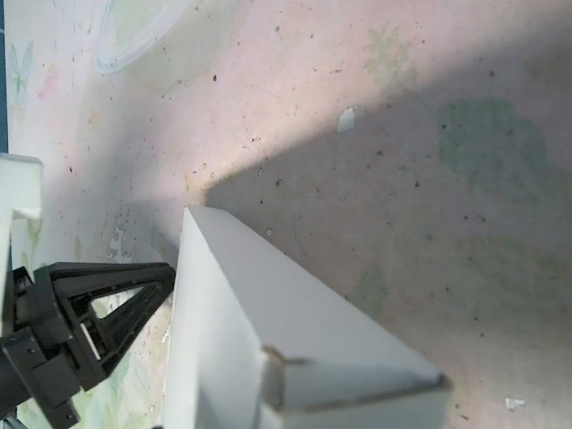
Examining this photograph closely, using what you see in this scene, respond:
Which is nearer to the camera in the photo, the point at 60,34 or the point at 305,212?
the point at 305,212

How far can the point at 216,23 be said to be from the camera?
25.1cm

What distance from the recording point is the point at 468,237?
0.156 metres

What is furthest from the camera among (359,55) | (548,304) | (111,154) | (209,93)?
(111,154)

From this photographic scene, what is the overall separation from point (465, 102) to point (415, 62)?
2.9cm

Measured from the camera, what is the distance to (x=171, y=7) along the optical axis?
0.282m

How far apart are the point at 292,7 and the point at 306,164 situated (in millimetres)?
87

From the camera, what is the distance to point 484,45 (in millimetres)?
158

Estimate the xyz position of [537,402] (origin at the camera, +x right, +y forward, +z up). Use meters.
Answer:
(0.095, 0.140, -0.068)

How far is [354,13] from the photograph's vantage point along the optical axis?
0.192 m

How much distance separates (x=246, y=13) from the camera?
236 mm

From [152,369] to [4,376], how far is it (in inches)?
4.89

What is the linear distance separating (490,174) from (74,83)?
1.363ft

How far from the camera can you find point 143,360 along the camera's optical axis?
29.0 centimetres

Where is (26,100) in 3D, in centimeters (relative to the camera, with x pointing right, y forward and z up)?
(-37.1, 47.4, 15.1)

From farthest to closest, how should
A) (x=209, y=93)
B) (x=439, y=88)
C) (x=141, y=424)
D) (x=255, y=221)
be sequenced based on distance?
1. (x=141, y=424)
2. (x=209, y=93)
3. (x=255, y=221)
4. (x=439, y=88)

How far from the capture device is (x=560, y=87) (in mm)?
144

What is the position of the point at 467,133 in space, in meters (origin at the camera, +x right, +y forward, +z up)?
(0.075, 0.160, 0.031)

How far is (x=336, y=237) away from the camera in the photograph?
0.625 ft

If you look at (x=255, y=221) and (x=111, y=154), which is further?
(x=111, y=154)

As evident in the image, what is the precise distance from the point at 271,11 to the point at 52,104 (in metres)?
0.342

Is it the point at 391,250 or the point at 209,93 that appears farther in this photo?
the point at 209,93

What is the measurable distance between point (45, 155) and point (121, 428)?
0.330 meters
